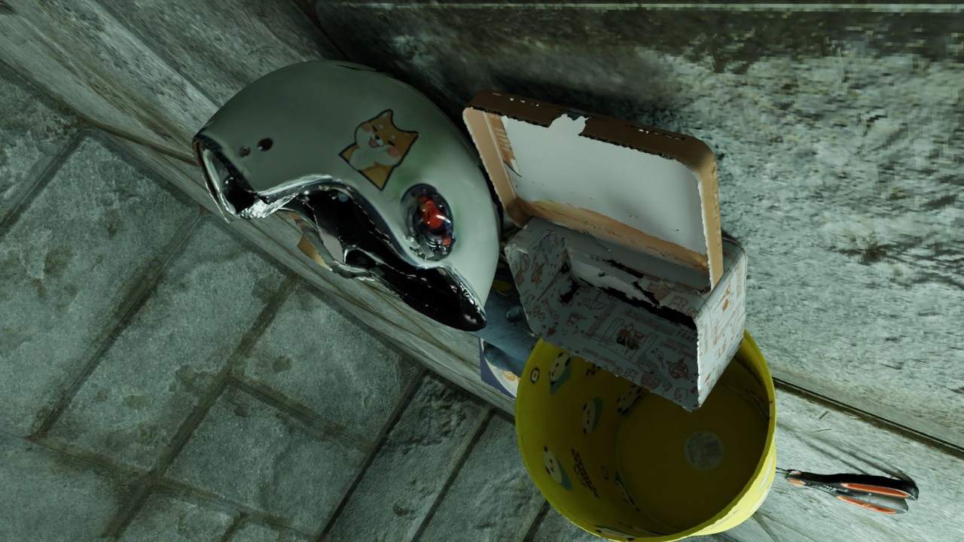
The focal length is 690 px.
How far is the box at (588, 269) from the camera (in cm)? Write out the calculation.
Opposite edges: (479, 93), (699, 406)
Actual span ≈ 28.6 cm
Span in the image = √((699 - 479)² + (406 - 93)²) = 383 px
Depth = focal length × actual span / span in the image = 690 × 28.6 / 383 = 51.5 cm
